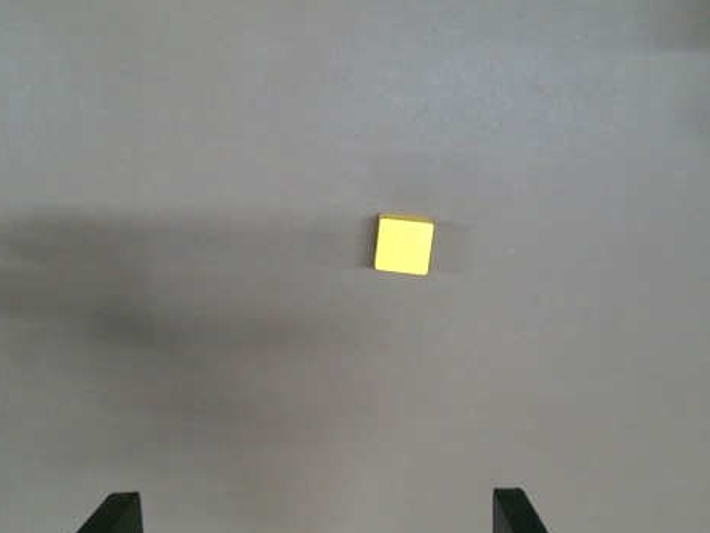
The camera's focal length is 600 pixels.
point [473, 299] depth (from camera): 24 in.
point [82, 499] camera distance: 26 in.
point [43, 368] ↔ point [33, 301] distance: 3 in.
